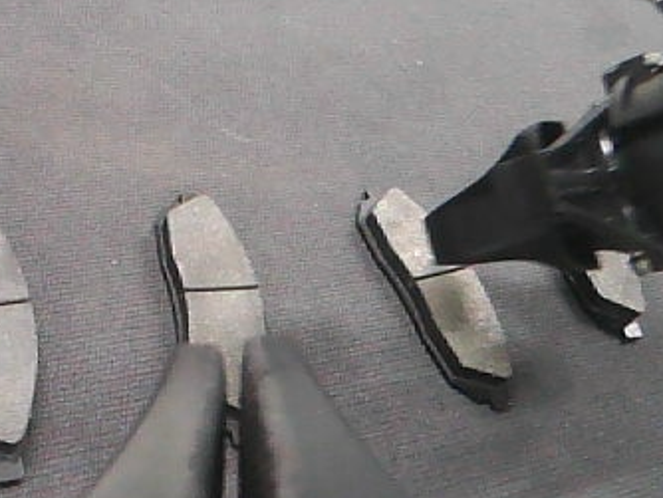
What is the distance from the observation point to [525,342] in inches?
17.92

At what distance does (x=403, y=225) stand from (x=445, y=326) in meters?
0.053

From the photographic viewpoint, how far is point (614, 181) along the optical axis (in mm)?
344

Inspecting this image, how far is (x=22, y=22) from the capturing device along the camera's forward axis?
1.481 feet

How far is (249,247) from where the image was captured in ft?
1.396

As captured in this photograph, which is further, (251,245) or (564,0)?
(564,0)

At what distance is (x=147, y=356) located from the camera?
37.5 cm

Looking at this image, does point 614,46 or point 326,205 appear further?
point 614,46

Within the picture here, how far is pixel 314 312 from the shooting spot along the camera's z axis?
0.419 meters

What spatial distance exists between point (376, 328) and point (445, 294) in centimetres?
3.5

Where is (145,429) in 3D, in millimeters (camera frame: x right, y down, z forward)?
(-19, 18, 99)

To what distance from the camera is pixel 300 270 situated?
428 millimetres

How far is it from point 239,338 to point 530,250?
0.376ft

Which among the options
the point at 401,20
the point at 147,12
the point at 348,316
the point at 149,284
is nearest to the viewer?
the point at 149,284

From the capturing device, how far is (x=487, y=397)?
42.4 centimetres

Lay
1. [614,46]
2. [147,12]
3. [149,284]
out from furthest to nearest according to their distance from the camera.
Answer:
[614,46], [147,12], [149,284]

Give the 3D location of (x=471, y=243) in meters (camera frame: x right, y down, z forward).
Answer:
(0.054, -0.003, 0.390)

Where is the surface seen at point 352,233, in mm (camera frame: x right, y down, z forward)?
(10, -7, 454)

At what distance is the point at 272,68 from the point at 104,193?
5.23 inches

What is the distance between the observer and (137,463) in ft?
0.301

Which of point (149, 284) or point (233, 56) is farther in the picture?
point (233, 56)

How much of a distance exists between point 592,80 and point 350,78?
169 millimetres
